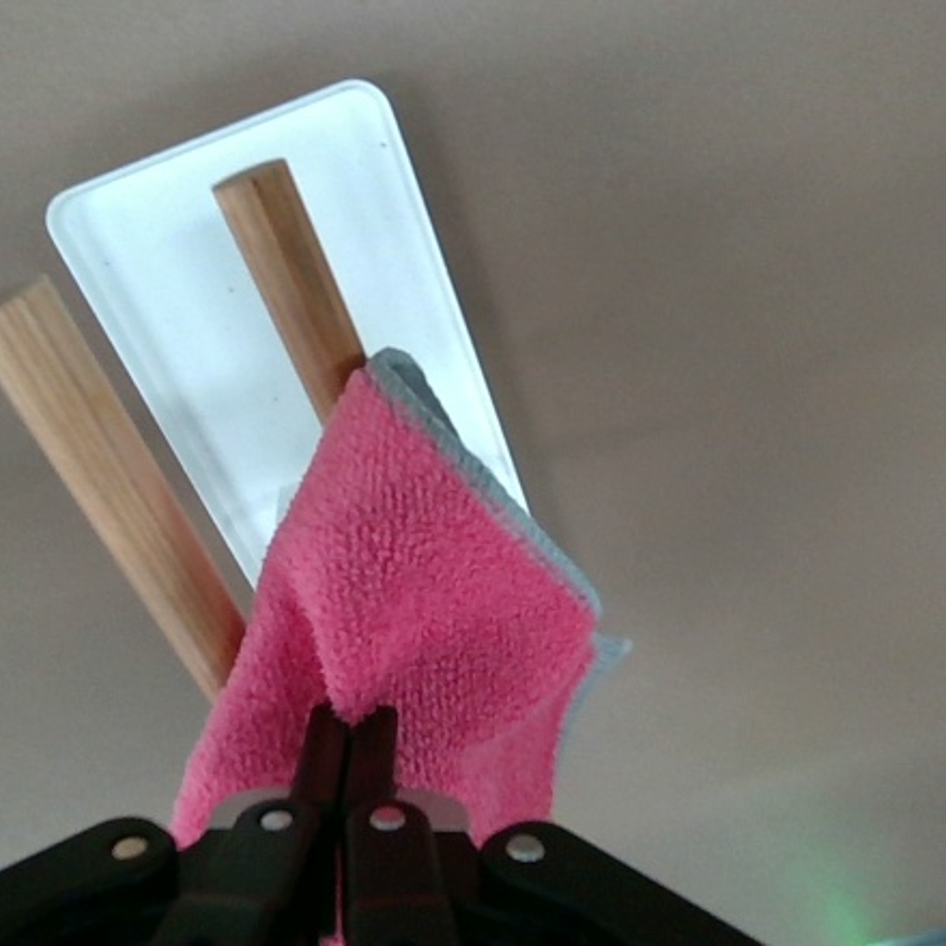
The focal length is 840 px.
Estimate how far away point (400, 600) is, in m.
0.156
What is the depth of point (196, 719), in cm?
34.4
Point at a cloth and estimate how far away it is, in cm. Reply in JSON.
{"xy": [409, 613], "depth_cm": 15.7}
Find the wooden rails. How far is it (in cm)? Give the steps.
Position in the image: (106, 476)
Edge pixels: (82, 512), (156, 464)
Span in the image = sqrt((156 - 82)^2 + (512 - 464)^2) = 88 px
True span ≈ 1.5 cm
Depth = focal length * true span / span in the image = 840 * 1.5 / 88 = 14.3 cm
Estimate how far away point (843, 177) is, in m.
0.260
